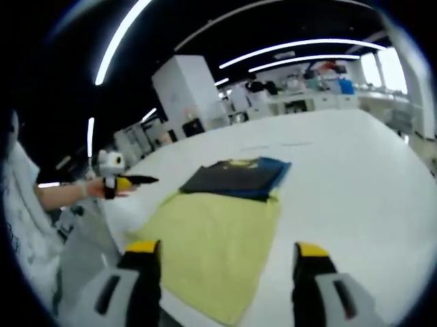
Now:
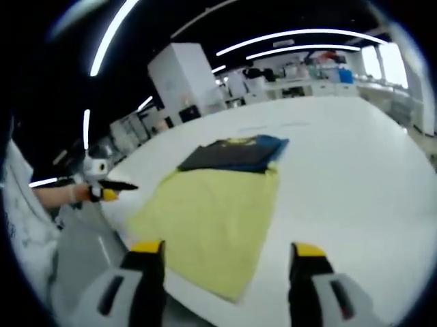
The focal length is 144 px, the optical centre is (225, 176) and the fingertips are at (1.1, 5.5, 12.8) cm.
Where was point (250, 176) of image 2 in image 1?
[252, 204]
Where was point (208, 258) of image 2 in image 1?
[207, 283]
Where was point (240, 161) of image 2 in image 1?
[241, 186]
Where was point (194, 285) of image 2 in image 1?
[192, 307]
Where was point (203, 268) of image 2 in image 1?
[201, 292]
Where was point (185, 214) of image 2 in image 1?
[186, 239]
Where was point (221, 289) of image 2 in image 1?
[220, 314]
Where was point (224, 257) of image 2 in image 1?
[223, 284]
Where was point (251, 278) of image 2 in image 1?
[250, 303]
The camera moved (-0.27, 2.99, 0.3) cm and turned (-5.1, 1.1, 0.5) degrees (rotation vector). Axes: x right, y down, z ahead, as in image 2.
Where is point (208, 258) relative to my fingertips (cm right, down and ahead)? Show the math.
Match in image 1: (207, 283)
Lens distortion: too large to triangulate
Depth by eye ≈ 18.1 cm
Right of the camera ≈ -2.4 cm
Down from the camera ≈ 11.9 cm
From the fingertips = (right, down, depth) - fingertips = (-2.4, 11.9, 18.1) - (1.1, 5.5, 12.8) = (-3.5, 6.4, 5.3) cm
Between the fingers? no
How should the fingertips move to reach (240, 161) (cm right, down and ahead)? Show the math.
Match in image 1: (241, 186)
Lens distortion: too large to triangulate
Depth by eye ≈ 36.0 cm
Right of the camera = (x - centre x) * depth / focal length = (240 - 225) * 36.0 / 144 = 3.8 cm
Down from the camera = (y - centre y) * depth / focal length = (161 - 176) * 36.0 / 144 = -3.8 cm
From the fingertips = (right, down, depth) - fingertips = (3.8, -3.8, 36.0) - (1.1, 5.5, 12.8) = (2.7, -9.3, 23.2) cm
Between the fingers? no
